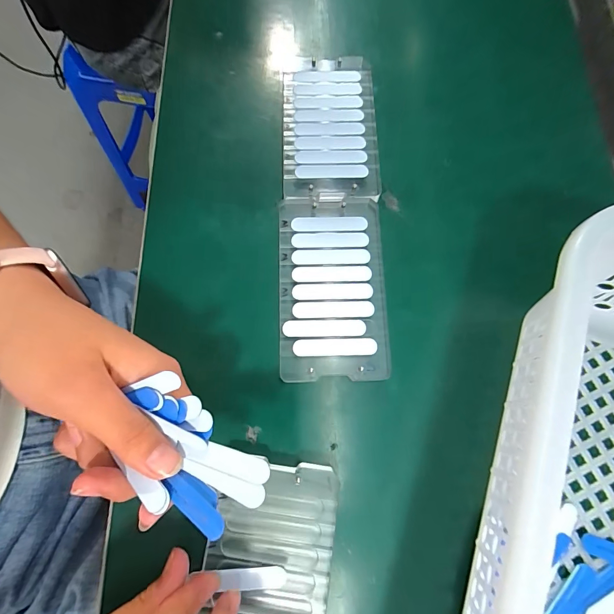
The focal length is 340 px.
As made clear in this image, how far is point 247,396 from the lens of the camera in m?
0.211

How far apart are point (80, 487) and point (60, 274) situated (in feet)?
0.383

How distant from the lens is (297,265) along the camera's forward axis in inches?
8.68

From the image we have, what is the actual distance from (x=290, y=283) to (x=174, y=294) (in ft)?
0.264

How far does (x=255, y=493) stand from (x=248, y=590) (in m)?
0.076

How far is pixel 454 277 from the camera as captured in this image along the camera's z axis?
239mm

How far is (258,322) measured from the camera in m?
0.222

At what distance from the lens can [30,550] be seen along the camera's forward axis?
0.933 ft

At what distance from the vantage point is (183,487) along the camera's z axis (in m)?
0.149

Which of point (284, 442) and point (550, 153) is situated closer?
point (284, 442)

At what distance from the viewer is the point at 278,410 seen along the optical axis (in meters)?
0.209

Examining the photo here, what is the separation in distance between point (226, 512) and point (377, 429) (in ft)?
0.318

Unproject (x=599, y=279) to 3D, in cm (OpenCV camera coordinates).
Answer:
(16.6, -1.5, 19.3)

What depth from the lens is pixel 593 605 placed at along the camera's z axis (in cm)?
18.4

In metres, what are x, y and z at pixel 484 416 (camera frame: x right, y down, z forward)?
(0.108, 0.066, 0.206)

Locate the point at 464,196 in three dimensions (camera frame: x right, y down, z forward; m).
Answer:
(0.115, -0.081, 0.248)

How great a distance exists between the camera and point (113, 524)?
193 millimetres

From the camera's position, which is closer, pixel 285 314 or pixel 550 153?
pixel 285 314

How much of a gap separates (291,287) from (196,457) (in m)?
0.110

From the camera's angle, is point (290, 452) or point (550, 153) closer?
point (290, 452)

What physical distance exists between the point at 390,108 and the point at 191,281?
21.1 cm
